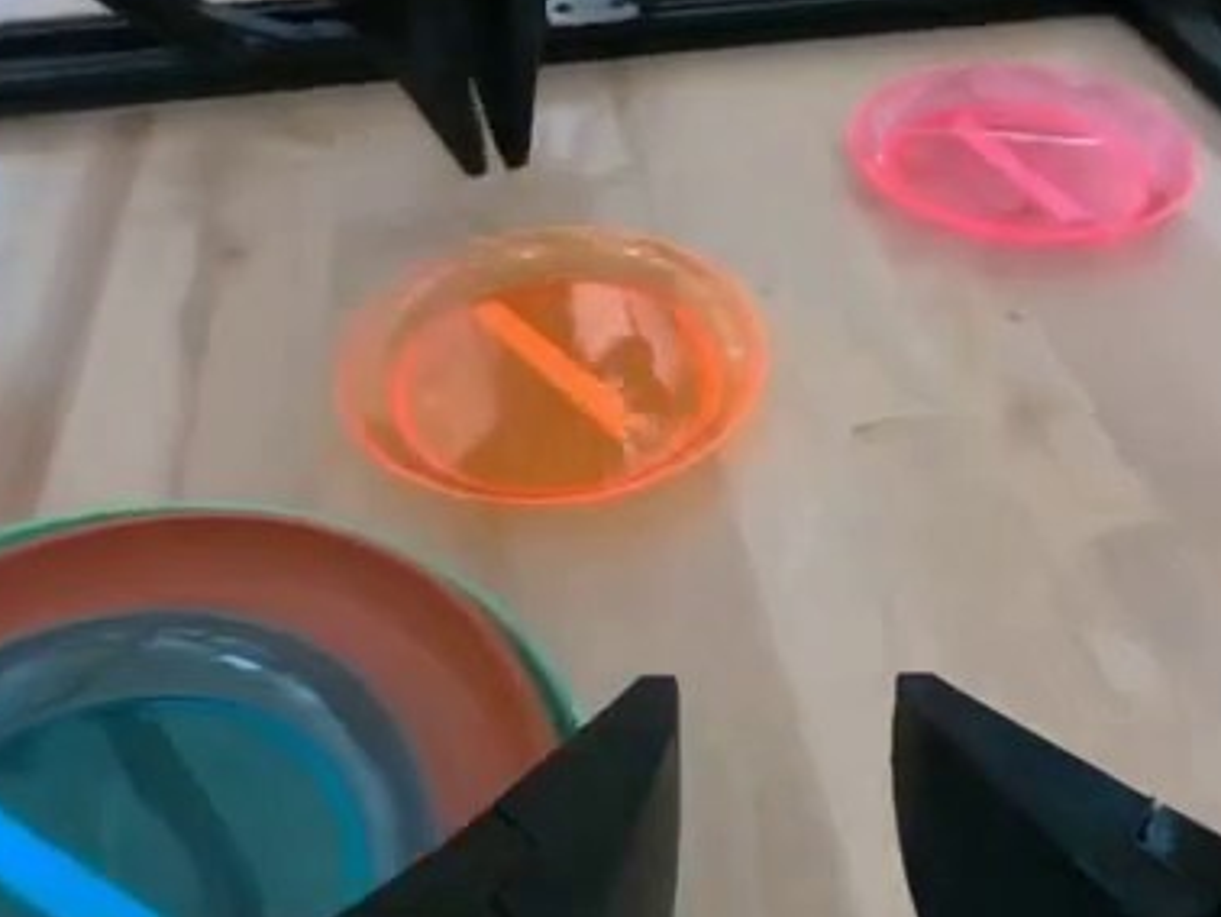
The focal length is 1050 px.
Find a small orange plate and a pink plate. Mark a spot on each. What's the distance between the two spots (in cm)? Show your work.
Small orange plate: at (550, 372), depth: about 39.7 cm
Pink plate: at (1032, 156), depth: about 49.9 cm
Offset in the image plane: about 24.8 cm
Depth offset = 49.9 - 39.7 = 10.2 cm
Distance = sqrt(offset in the image plane^2 + depth offset^2) = sqrt(24.8^2 + 10.2^2) = 26.8 cm
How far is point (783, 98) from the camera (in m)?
0.542
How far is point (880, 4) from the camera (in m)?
0.582
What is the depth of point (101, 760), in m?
0.252
